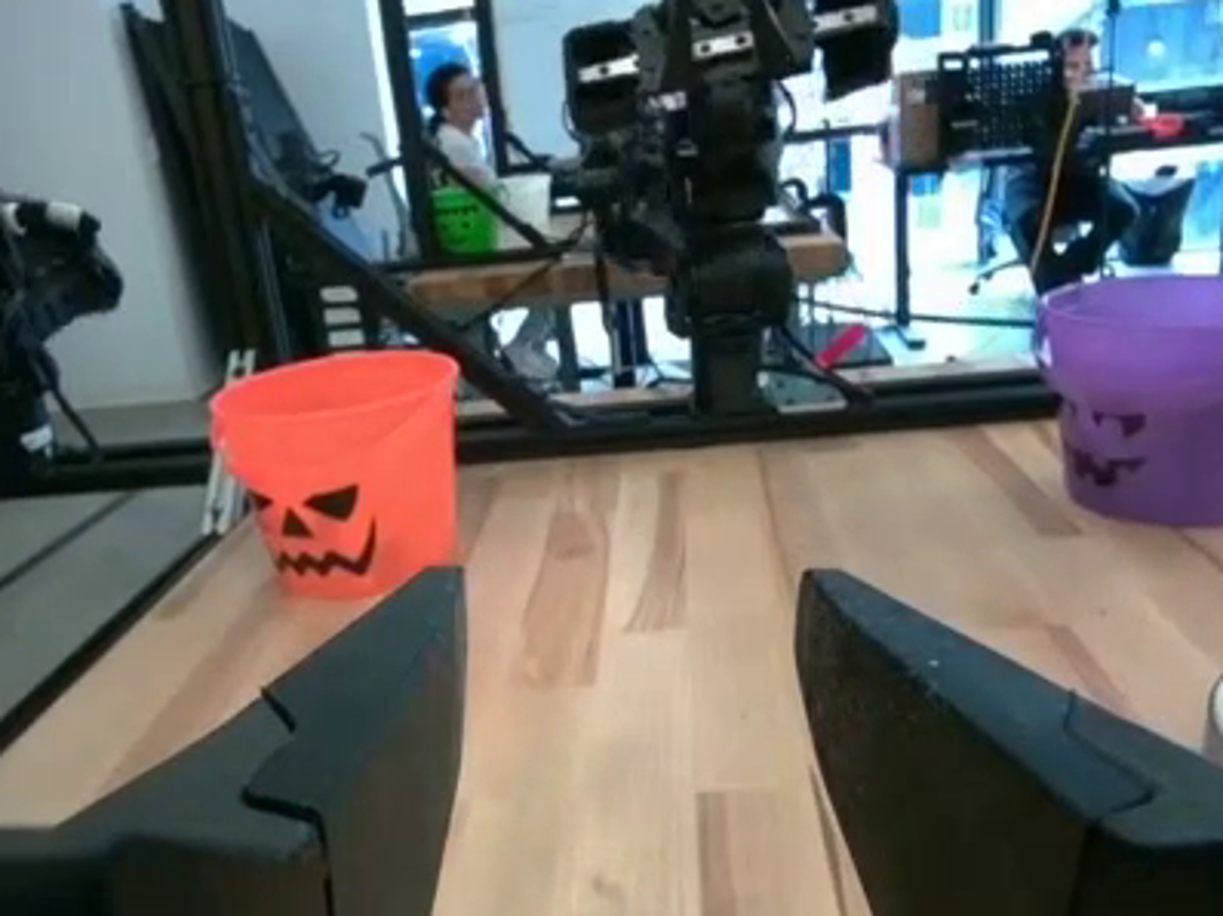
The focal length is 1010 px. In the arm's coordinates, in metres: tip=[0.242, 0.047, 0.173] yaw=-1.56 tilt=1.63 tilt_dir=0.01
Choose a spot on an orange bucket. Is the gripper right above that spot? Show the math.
Orange bucket: pixel (333, 428)
Going straight down, the gripper lands: below the picture
Offset right in the picture ≈ -0.144 m
Offset up in the picture ≈ 0.415 m
Picture right, in the arm's axes = (cos(yaw), sin(yaw)) = (cos(-1.56), sin(-1.56)) = (0.011, -1.000)
Picture up, in the arm's axes = (-sin(yaw), cos(yaw)) = (1.000, 0.011)
Move = offset right × picture right + offset up × picture up = -0.144 × (0.011, -1.000) + 0.415 × (1.000, 0.011) = (0.413, 0.149) m
New position = tip + move = (0.242, 0.047) + (0.413, 0.149) = (0.655, 0.196) m
Length of the move = √(0.413² + 0.149²) = 0.439 m
Lined up (within 0.02 m)? 0.439 ≥ 0.02, so no
